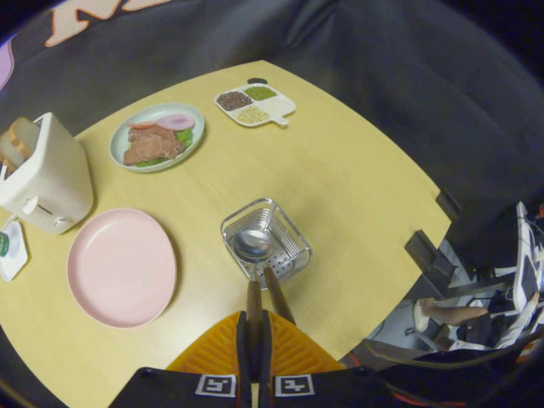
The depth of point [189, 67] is 57.3 cm.
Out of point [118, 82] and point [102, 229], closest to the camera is point [102, 229].
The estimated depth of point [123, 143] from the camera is 39.9 cm.
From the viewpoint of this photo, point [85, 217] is 32.4 cm away.
